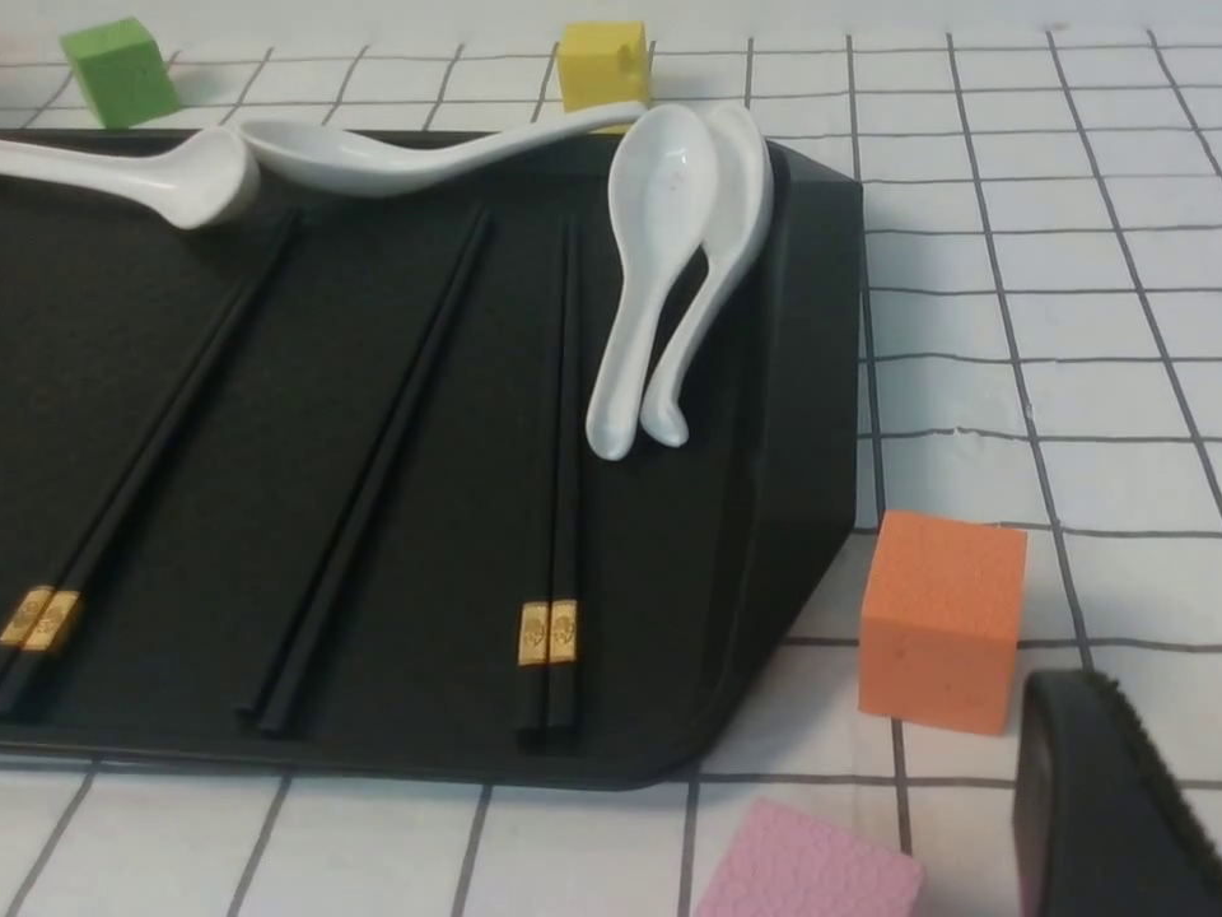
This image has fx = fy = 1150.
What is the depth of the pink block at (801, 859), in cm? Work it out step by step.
Actual span ≈ 3.7 cm
Endpoints: (722, 859), (914, 859)
Apparent span = 914 − 722 = 192 px
Distance from the camera = focal length × actual span / apparent span = 1150 × 3.7 / 192 = 22.2 cm
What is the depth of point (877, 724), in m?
0.282
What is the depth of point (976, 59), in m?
0.571
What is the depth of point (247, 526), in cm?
34.9
